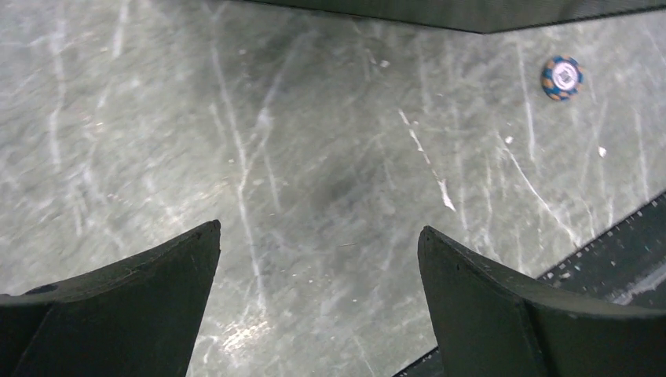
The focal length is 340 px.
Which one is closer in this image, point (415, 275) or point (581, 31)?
point (415, 275)

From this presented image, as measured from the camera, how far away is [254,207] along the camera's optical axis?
0.295m

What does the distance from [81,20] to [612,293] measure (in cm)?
55.5

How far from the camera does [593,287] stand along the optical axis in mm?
342

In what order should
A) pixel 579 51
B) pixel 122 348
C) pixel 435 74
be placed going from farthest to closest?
pixel 579 51 → pixel 435 74 → pixel 122 348

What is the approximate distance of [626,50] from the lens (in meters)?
0.351

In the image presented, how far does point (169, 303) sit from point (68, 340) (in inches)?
1.55

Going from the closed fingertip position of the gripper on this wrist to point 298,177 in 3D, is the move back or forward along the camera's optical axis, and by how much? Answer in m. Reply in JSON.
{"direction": "forward", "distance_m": 0.151}

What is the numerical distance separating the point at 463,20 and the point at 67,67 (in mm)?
328

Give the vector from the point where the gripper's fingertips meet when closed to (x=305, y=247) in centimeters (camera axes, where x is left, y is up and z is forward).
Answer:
(1.8, -3.2, 15.2)

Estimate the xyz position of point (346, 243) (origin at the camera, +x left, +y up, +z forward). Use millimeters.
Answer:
(-13, -47, 307)

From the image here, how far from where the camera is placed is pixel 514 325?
0.070 metres

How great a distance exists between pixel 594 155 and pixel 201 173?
0.385 meters

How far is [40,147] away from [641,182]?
567mm

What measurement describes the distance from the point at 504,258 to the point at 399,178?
132mm

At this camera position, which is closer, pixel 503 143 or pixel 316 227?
pixel 316 227

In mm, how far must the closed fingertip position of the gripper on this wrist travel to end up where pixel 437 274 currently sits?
54

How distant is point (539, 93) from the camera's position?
336 mm

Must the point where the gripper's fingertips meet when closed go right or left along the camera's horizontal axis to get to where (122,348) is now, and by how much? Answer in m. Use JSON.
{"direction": "left", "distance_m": 0.044}

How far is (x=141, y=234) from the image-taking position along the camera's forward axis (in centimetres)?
28.1

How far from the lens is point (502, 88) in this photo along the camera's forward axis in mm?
330

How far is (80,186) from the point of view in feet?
0.899

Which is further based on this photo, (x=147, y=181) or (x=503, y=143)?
(x=503, y=143)

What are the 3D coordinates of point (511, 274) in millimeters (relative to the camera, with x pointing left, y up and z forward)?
(-49, -23, 91)

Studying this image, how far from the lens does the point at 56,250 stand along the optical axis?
0.271 metres

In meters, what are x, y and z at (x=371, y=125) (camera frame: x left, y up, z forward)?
(-0.036, 0.060, 0.310)

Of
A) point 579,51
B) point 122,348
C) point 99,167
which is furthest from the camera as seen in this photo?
point 579,51
